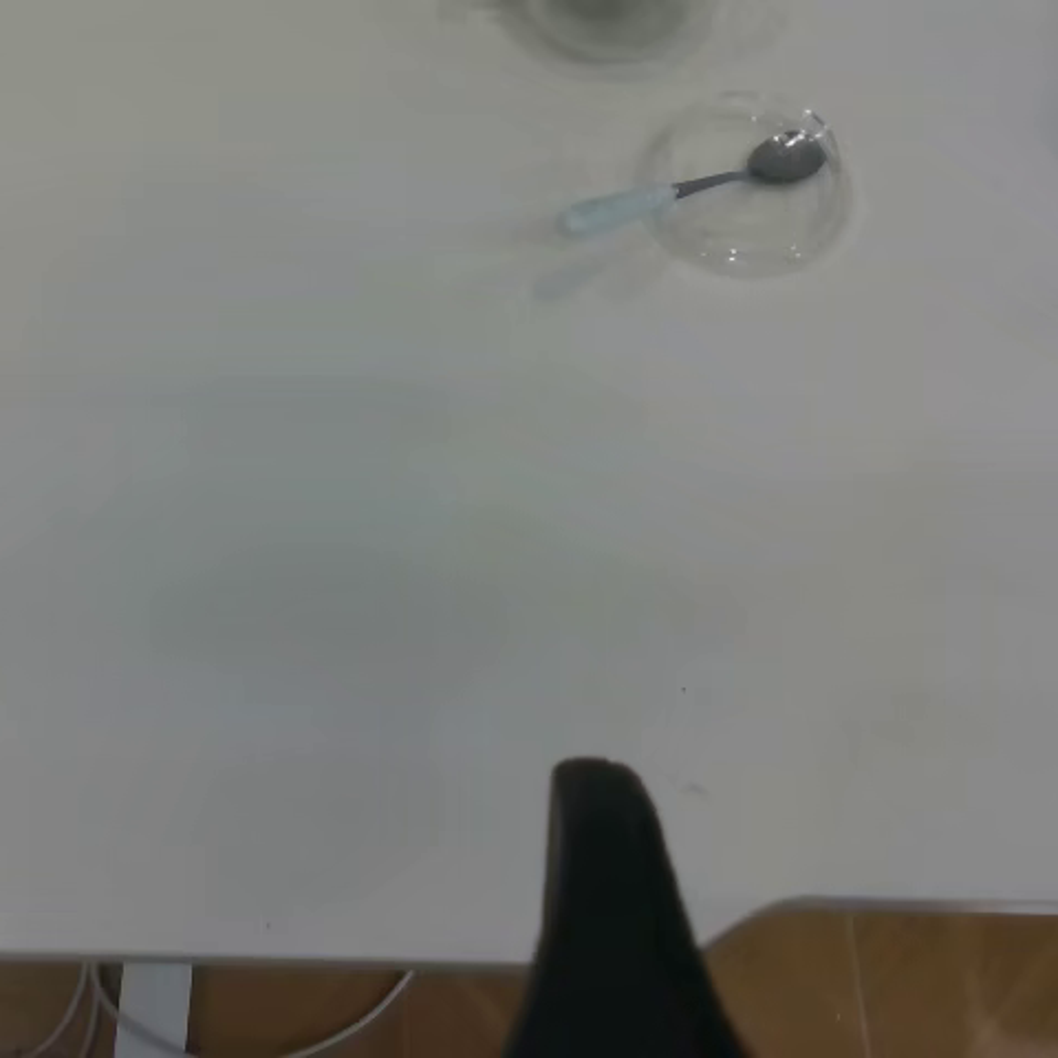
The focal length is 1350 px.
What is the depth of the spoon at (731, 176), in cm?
59.2
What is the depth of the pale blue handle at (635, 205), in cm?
56.7
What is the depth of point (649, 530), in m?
0.511
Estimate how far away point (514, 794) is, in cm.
47.0
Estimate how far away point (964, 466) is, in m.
0.522
